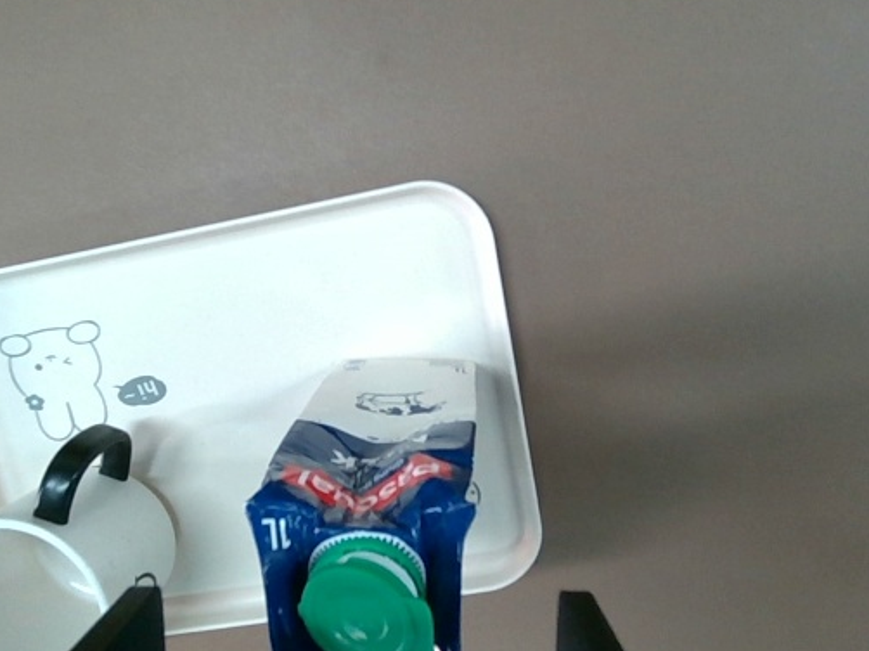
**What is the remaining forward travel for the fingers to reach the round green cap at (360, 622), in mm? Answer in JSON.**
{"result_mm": 6}

